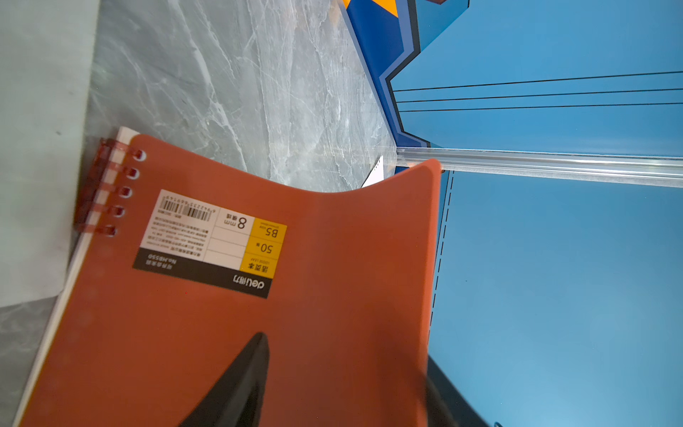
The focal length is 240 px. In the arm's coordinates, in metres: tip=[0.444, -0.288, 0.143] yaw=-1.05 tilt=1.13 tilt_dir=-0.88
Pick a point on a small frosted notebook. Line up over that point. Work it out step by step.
Small frosted notebook: pixel (214, 255)
Where the gripper would land: (218, 297)
Error right in the picture ~ 0.008 m
Error up in the picture ~ 0.017 m
Picture right, in the arm's axes = (cos(yaw), sin(yaw)) = (cos(-1.05), sin(-1.05)) = (0.498, -0.867)
Picture up, in the arm's axes = (-sin(yaw), cos(yaw)) = (0.867, 0.498)
Move = error right * picture right + error up * picture up = 0.008 * (0.498, -0.867) + 0.017 * (0.867, 0.498) = (0.019, 0.002) m
New position = tip + move = (0.444, -0.288) + (0.019, 0.002) = (0.463, -0.286) m
Length of the move = sqrt(0.019**2 + 0.002**2) = 0.019 m
Lined up before moving (within 0.02 m)? 0.019 < 0.02, so yes
